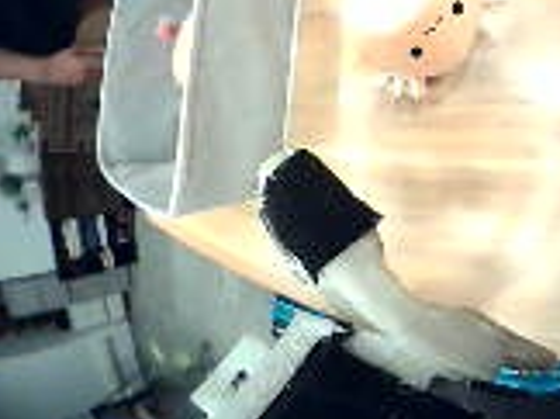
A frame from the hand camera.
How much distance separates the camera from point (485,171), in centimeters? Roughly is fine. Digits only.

21

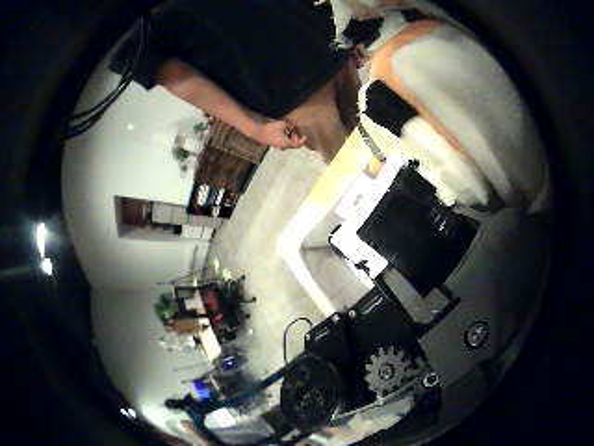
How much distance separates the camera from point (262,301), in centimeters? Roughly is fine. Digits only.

167

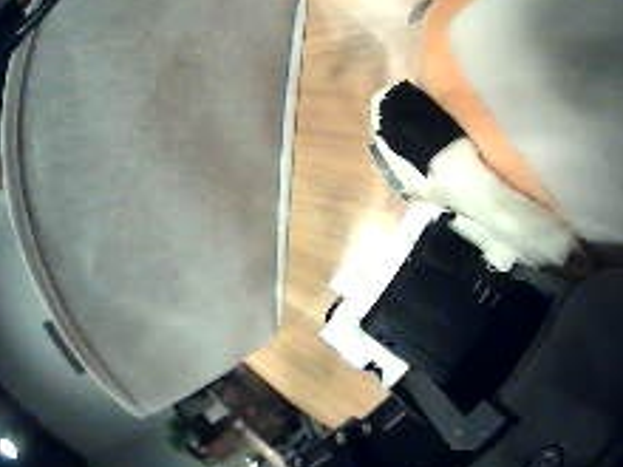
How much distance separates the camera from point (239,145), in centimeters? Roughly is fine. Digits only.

11

